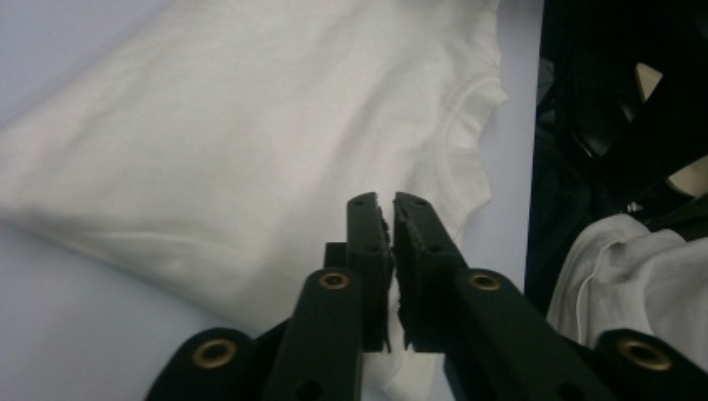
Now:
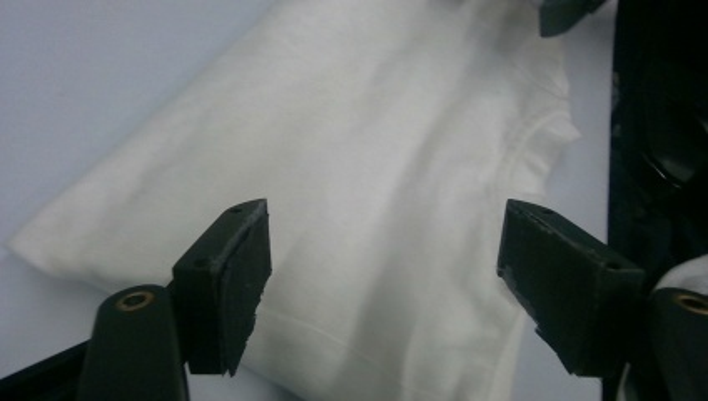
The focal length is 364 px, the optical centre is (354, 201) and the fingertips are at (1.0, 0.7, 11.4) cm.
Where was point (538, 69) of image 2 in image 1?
[473, 40]
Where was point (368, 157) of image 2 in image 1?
[314, 112]
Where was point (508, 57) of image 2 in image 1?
[446, 27]
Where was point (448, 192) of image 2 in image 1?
[389, 146]
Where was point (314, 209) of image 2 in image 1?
[262, 156]
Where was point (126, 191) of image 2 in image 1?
[67, 134]
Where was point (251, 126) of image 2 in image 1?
[197, 77]
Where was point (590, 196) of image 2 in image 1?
[517, 155]
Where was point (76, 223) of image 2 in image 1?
[14, 163]
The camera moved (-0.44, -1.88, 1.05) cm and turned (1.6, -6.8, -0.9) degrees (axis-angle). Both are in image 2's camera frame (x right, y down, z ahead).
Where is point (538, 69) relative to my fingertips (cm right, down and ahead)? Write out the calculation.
Match in image 1: (473, 40)
Lens distortion: small
With the camera's turn undone = (473, 40) rotated by (-1.6, 6.8, 0.9) degrees = (524, 47)
Shift in y = 47 − 69 = -22 px
Pixels from centre = 47 − 201 = -154 px
Depth = (focal length × move down − pixels from centre × move ahead) ÷ shift = (364 × (-1.88) − (-154) × 1.05) ÷ (-22) = (-684.32 − (-161.7)) ÷ (-22) = -522.62 ÷ (-22) = 23.8 cm
Right of the camera ≈ 12.2 cm
Down from the camera ≈ -8.7 cm
Offset = (right, down, depth) − fingertips = (12.2, -8.7, 23.8) − (1.0, 0.7, 11.4) = (11.2, -9.4, 12.4) cm
Between the fingers? no
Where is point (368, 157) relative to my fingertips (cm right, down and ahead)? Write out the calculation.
Match in image 1: (314, 112)
Lens distortion: small
With the camera's turn undone = (314, 112) rotated by (-1.6, 6.8, 0.9) degrees = (359, 123)
Shift in y = 123 − 157 = -34 px
Pixels from centre = 123 − 201 = -78 px
Depth = (focal length × move down − pixels from centre × move ahead) ÷ shift = (364 × (-1.88) − (-78) × 1.05) ÷ (-34) = (-684.32 − (-81.9)) ÷ (-34) = -602.42 ÷ (-34) = 17.7 cm
Right of the camera = (x − centre x) × depth ÷ focal length = (368 − 354) × 17.7 ÷ 364 = 0.7 cm
Down from the camera = (y − centre y) × depth ÷ focal length = (157 − 201) × 17.7 ÷ 364 = -2.1 cm
Offset = (right, down, depth) − fingertips = (0.7, -2.1, 17.7) − (1.0, 0.7, 11.4) = (-0.3, -2.8, 6.3) cm
Between the fingers? no
